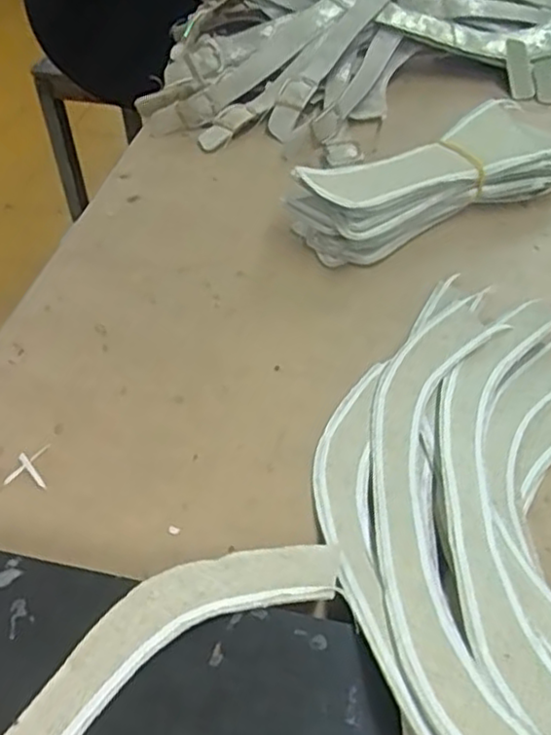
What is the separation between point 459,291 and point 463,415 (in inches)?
3.27

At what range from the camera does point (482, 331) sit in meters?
0.327

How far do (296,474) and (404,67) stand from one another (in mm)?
383

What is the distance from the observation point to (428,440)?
0.971 feet

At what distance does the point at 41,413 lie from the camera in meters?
0.324

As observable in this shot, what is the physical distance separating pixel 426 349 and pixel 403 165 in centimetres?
12.6

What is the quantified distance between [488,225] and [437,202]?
0.120 ft

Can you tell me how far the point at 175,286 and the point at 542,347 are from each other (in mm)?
193

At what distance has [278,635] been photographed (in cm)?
22.5

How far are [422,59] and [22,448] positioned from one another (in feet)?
1.369

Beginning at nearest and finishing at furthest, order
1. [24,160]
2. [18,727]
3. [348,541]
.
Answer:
1. [18,727]
2. [348,541]
3. [24,160]

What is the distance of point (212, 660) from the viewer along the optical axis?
8.69 inches

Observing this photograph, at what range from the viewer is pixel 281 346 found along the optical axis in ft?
1.137

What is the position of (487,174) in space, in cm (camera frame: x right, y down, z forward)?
(12.2, -11.1, 39.4)

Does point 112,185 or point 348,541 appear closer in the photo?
point 348,541

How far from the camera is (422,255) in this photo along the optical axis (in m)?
0.384

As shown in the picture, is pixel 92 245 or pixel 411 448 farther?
pixel 92 245

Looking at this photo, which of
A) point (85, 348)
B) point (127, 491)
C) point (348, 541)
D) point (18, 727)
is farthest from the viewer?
point (85, 348)

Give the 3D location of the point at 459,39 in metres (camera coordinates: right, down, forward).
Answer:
(0.138, -0.247, 0.514)

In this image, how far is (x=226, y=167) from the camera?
457mm

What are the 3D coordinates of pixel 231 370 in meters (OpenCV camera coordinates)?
(-0.021, 0.001, 0.336)

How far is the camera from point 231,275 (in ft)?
1.263

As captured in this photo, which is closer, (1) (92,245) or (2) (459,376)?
(2) (459,376)
